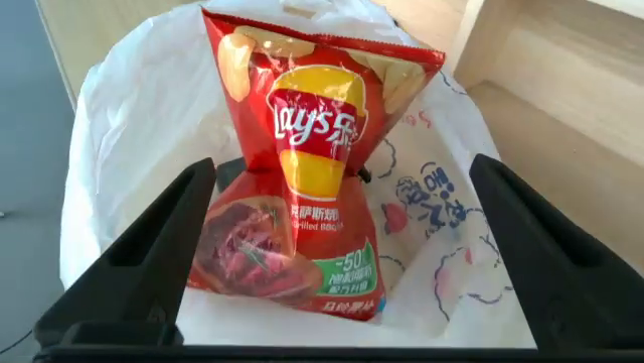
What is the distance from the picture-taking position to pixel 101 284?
0.07 metres

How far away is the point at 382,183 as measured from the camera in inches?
11.43

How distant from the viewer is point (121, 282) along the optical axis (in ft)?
0.23

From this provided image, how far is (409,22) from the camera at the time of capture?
0.52m

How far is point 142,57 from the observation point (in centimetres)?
22.4

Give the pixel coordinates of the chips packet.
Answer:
[322, 131]

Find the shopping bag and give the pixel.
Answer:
[111, 131]
